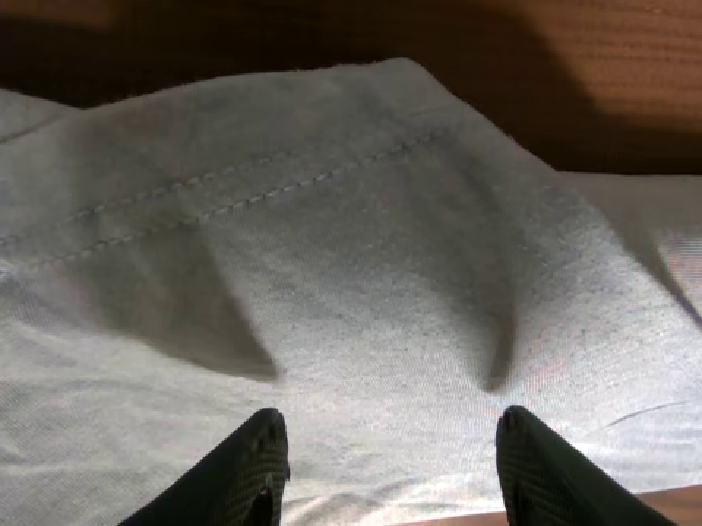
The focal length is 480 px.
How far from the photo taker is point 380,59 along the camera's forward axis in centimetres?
10.2

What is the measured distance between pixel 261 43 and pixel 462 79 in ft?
0.15

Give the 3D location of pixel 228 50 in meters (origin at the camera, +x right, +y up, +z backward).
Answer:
(-0.025, 0.043, -0.099)

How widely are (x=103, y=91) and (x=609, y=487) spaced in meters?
0.11

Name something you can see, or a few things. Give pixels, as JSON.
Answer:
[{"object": "blue cloth", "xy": [359, 219]}]

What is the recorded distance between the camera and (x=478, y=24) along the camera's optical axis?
101mm

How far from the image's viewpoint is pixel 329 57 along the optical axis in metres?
0.10

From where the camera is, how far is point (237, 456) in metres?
0.07

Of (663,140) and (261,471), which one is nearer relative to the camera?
(261,471)

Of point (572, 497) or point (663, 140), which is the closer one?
point (572, 497)

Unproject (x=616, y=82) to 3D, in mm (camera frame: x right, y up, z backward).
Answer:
(65, 44, -110)

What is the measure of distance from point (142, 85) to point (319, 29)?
38 millimetres

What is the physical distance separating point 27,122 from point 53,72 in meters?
0.01

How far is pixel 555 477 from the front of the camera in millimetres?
63

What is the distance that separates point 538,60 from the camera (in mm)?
106

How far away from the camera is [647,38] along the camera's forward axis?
10.6 centimetres

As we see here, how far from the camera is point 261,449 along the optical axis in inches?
3.15
